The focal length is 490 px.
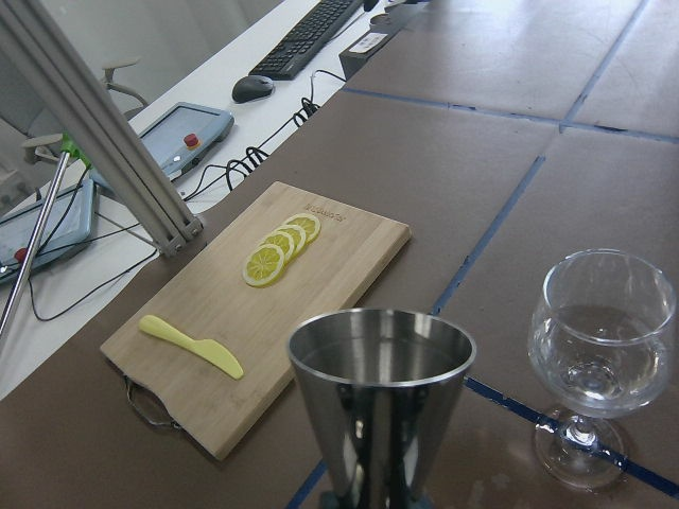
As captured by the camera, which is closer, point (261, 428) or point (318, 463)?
point (318, 463)

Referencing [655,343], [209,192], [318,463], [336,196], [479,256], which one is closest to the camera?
[655,343]

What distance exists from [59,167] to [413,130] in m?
0.784

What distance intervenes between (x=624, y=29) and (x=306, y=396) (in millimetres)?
847

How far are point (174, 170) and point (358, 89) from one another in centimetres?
42.0

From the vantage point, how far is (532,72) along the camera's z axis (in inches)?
29.72

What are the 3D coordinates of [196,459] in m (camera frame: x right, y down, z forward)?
(-0.140, 0.198, 0.481)

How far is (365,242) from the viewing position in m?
0.593

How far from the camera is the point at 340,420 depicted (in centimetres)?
15.6

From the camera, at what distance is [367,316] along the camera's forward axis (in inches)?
7.76

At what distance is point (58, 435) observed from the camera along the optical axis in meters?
0.547

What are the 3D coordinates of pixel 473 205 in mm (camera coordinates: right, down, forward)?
(163, -64, 604)

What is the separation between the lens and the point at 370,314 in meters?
0.197

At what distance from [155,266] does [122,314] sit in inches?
3.19

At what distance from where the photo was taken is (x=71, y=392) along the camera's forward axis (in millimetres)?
586

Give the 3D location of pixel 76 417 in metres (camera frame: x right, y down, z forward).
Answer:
(-0.298, 0.182, 0.558)

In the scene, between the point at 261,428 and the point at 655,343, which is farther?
the point at 261,428

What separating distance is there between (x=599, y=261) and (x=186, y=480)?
40.8 centimetres

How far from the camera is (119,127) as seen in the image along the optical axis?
584 millimetres

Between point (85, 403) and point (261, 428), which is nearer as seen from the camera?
point (261, 428)

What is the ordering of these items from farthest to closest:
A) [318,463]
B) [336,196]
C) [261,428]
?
1. [336,196]
2. [261,428]
3. [318,463]

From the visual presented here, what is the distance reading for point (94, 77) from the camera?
0.546 m

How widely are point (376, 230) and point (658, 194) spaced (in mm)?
311
